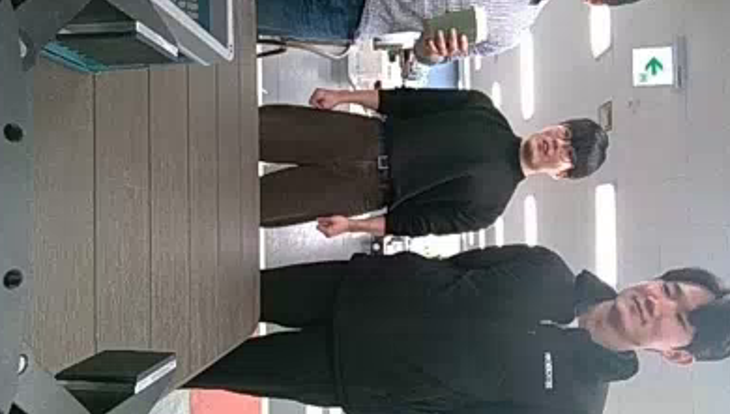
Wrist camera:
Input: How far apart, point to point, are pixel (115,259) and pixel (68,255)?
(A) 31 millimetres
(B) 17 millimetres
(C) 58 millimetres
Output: C
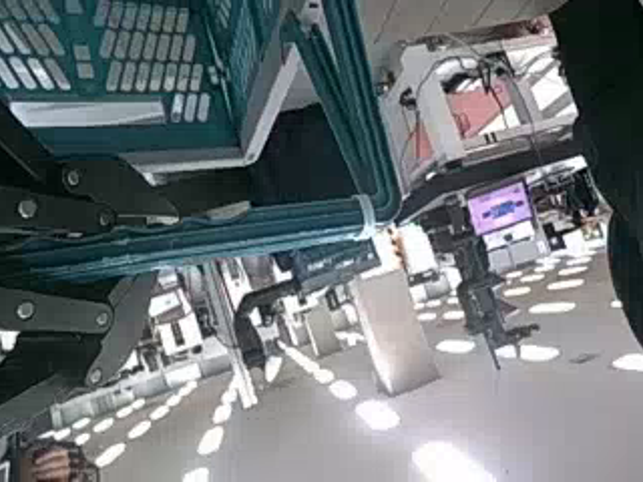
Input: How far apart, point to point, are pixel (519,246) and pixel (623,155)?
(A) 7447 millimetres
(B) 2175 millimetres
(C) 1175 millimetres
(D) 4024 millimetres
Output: A
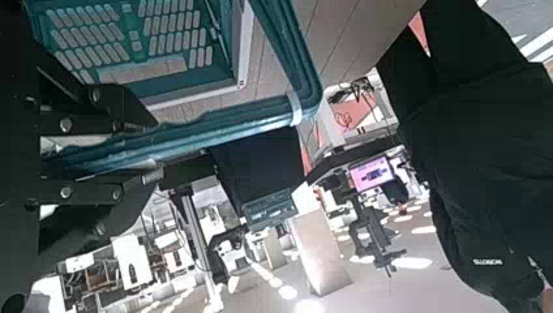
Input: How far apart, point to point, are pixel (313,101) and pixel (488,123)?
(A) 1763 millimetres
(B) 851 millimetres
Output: B
